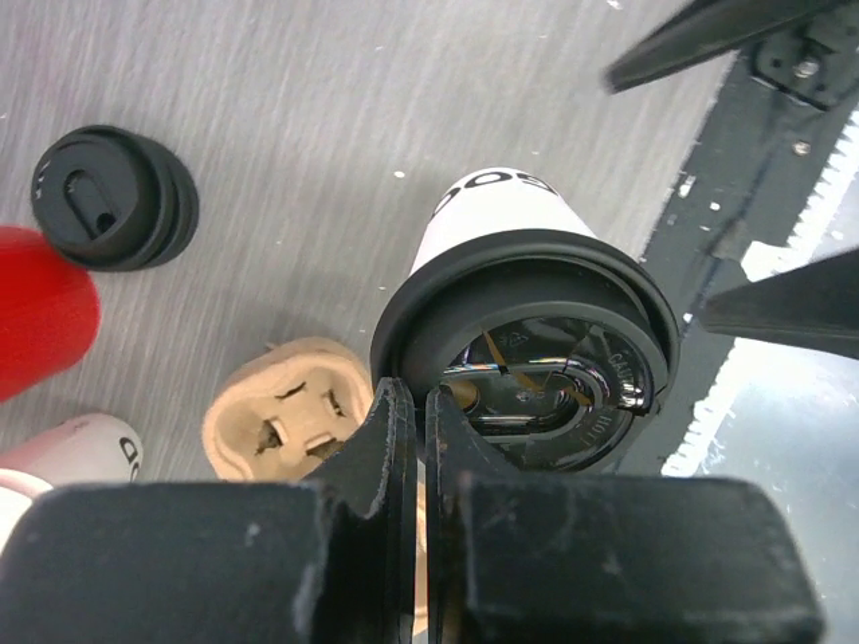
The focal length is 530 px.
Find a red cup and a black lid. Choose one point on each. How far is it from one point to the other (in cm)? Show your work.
Red cup: at (48, 298), depth: about 31.1 cm
Black lid: at (114, 195), depth: about 30.6 cm
Difference in the image plane: about 7.4 cm
Depth difference = 31.1 - 30.6 = 0.5 cm
Total distance = sqrt(difference in the image plane^2 + depth difference^2) = sqrt(7.4^2 + 0.5^2) = 7.4 cm
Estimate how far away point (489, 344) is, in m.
0.138
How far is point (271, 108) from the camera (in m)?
0.348
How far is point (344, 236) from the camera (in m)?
0.372
